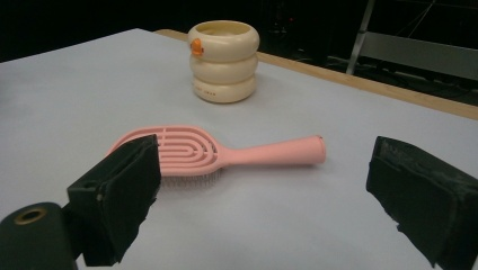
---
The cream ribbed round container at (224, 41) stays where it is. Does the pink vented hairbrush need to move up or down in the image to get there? up
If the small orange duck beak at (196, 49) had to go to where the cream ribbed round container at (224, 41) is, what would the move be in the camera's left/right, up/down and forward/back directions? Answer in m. right: 0.036 / up: 0.008 / back: 0.006
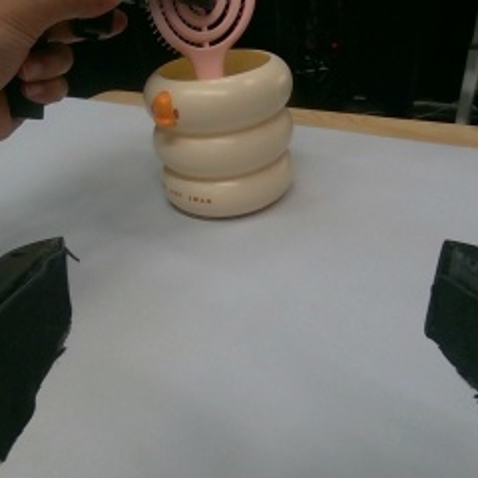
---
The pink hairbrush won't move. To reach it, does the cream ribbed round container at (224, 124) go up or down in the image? up
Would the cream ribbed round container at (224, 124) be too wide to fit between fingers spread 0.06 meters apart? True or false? True
